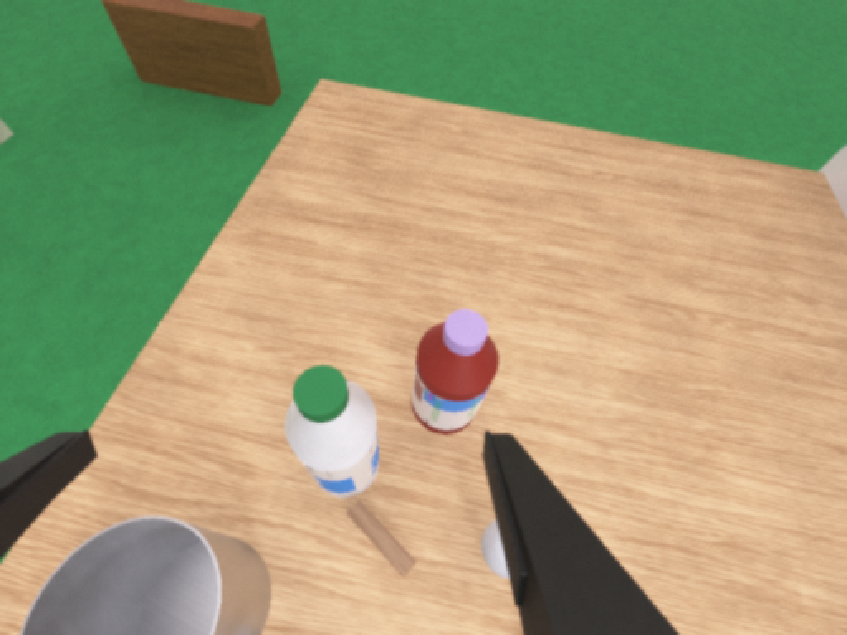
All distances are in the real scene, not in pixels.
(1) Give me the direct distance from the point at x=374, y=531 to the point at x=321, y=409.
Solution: Around 16.7 cm.
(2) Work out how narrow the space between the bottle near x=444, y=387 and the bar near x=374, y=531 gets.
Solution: Around 8.5 cm.
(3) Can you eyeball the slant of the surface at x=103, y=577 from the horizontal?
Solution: Around 90°.
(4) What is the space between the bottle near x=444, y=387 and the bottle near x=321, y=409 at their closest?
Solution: Around 4.5 cm.
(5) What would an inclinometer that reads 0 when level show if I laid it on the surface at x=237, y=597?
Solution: Around 90°.
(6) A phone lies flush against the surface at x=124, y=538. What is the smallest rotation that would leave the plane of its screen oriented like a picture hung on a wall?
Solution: Around 0°.
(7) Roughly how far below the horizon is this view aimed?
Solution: Around 57°.
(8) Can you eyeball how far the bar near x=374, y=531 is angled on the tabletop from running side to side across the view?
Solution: Around 43°.
